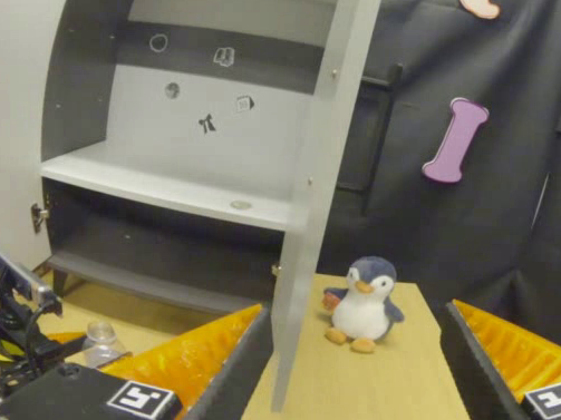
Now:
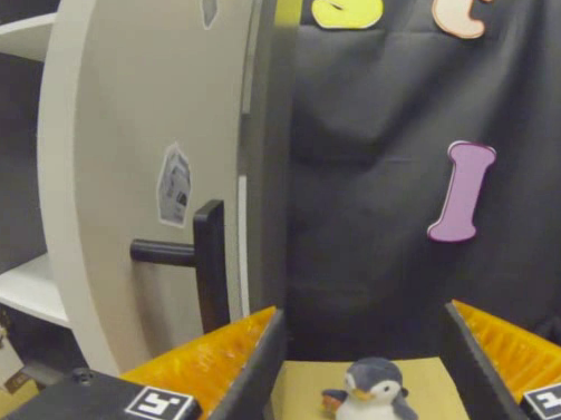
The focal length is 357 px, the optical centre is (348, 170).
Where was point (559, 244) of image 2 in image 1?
[529, 201]
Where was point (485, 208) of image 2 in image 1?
[472, 159]
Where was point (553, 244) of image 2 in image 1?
[524, 200]
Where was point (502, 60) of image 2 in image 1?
[509, 40]
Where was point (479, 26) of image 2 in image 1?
[495, 9]
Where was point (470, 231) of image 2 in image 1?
[457, 175]
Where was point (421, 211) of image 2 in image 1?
[419, 150]
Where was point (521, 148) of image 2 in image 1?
[511, 115]
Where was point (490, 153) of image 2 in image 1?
[484, 113]
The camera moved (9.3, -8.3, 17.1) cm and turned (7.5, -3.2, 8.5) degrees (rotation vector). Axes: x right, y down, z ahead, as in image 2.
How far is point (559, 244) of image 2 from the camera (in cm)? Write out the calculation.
In image 1: (529, 201)
Lens distortion: too large to triangulate
Depth ≈ 92.3 cm
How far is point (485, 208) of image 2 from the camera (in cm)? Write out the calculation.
In image 1: (472, 159)
Lens distortion: too large to triangulate
Depth ≈ 92.7 cm
